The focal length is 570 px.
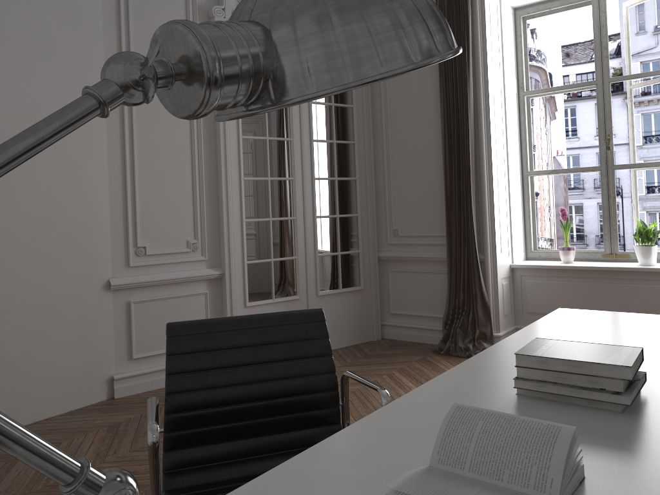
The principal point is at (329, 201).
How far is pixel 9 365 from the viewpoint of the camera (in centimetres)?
339

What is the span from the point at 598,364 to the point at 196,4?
3982 mm

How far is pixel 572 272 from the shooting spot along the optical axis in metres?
4.70

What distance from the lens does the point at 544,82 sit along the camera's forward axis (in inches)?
307

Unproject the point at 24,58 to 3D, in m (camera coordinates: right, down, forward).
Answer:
(-1.90, -0.89, 3.54)

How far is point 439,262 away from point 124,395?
2751 mm

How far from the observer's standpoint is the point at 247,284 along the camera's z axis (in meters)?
4.51

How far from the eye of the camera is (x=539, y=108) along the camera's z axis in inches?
308

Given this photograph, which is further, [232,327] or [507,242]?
[507,242]

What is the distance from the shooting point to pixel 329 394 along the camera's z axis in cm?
168

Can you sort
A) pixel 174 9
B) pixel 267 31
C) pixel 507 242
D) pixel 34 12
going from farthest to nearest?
pixel 507 242 → pixel 174 9 → pixel 34 12 → pixel 267 31

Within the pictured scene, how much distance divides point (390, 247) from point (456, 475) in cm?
441

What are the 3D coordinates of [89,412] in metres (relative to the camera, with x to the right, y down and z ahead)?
(-1.53, 1.35, 3.63)

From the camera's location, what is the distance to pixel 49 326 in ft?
11.8

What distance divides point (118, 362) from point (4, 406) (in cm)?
75

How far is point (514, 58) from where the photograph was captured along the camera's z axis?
525 cm

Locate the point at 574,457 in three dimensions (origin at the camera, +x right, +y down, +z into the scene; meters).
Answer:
(0.41, 0.42, 0.94)

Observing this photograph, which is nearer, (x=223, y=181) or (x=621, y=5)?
(x=223, y=181)

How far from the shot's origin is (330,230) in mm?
5040

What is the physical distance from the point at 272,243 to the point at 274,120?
103 cm

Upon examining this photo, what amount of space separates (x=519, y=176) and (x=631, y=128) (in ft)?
3.51

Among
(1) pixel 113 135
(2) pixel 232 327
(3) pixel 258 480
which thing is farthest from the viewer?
(1) pixel 113 135

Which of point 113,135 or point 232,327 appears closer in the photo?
point 232,327
